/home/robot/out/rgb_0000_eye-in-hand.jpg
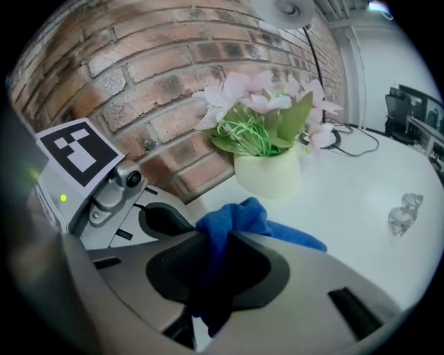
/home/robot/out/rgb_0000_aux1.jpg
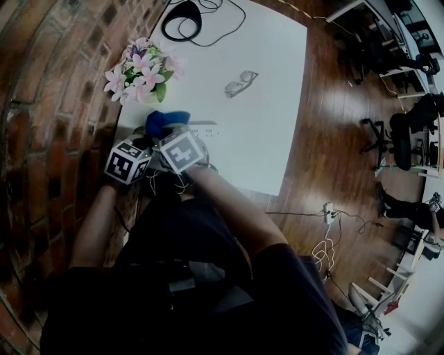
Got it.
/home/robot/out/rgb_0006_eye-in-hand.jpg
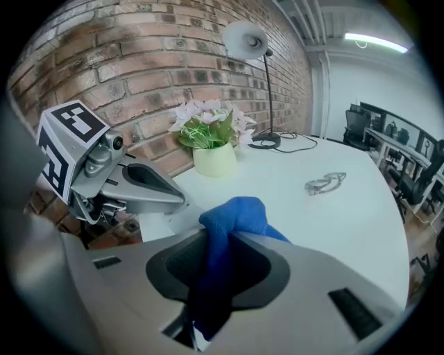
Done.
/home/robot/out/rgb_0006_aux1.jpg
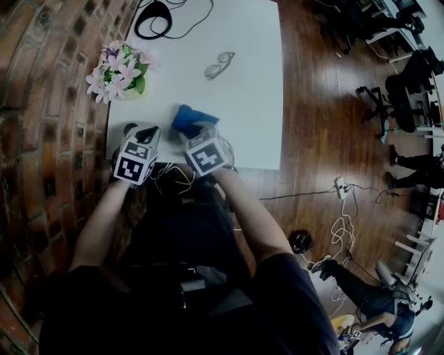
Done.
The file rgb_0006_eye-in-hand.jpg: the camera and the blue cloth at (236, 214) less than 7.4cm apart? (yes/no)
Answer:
No.
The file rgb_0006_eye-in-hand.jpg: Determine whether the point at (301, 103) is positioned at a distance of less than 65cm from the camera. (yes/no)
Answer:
No.
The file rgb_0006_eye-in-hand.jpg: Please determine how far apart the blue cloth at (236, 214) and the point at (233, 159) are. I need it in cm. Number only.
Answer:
19.4
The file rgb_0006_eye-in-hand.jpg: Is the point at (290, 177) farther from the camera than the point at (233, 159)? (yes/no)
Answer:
No.
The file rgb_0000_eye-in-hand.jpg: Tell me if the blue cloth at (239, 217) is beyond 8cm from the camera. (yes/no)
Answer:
Yes.
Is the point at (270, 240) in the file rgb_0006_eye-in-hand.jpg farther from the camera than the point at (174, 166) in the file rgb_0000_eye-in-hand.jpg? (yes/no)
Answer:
No.
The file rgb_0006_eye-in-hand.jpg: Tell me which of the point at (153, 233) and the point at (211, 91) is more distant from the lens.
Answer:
point at (211, 91)
